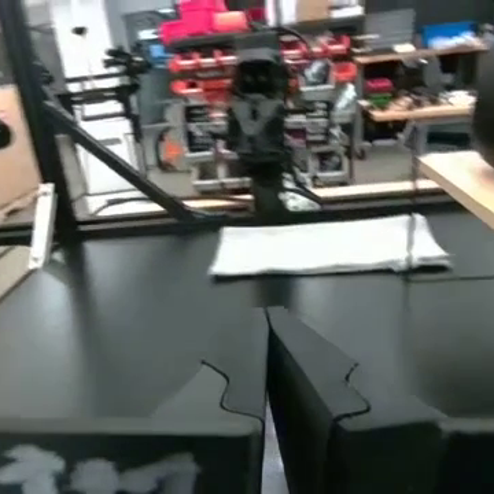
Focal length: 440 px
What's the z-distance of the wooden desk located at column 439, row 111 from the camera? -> roughly 2.163 m
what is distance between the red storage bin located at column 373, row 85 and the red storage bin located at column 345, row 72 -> roughly 0.456 m
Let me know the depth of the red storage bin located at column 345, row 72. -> roughly 2.149 m
